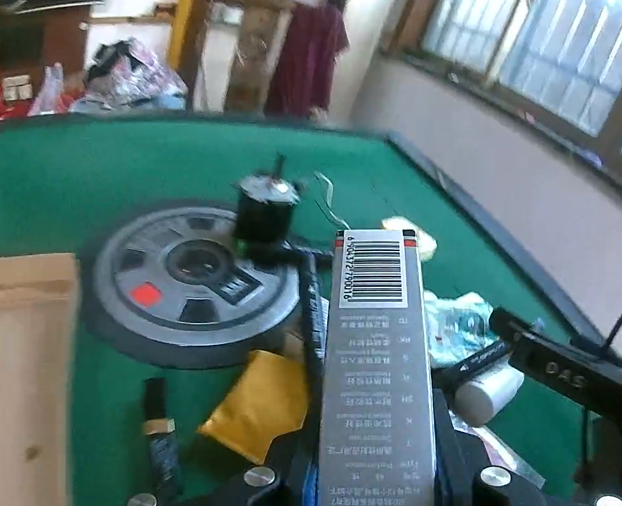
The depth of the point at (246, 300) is 31.4 cm.
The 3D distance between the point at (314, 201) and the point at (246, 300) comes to 19.8 cm.
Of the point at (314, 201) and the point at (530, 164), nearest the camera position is the point at (314, 201).
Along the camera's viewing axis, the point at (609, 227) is 91.7 cm out.
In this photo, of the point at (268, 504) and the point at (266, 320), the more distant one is the point at (266, 320).
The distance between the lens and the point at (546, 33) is 124.5 cm.
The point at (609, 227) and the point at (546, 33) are 93.2 cm apart.
